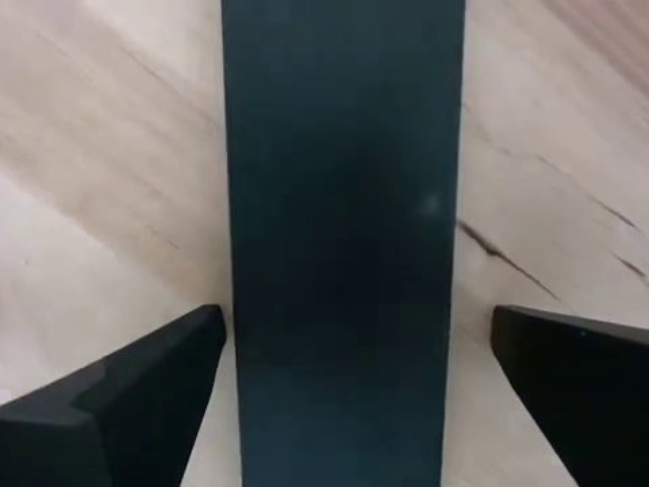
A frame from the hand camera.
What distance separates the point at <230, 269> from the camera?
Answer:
Approximately 86 mm
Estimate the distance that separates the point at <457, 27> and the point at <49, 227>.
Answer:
Approximately 85 mm
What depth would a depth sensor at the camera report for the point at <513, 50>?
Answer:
Approximately 78 mm
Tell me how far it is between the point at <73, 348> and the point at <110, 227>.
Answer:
Approximately 28 mm
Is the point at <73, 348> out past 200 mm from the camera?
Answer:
No
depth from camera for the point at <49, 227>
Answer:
Approximately 85 mm
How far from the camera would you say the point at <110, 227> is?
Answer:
Approximately 85 mm
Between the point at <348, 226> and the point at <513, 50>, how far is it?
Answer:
Approximately 43 mm
